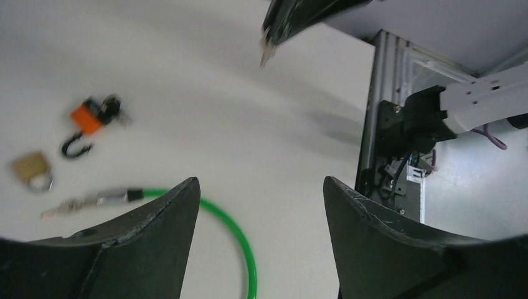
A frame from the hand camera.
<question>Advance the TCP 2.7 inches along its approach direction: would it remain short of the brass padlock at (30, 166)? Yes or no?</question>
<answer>yes</answer>
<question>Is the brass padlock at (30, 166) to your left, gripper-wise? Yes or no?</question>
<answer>yes</answer>
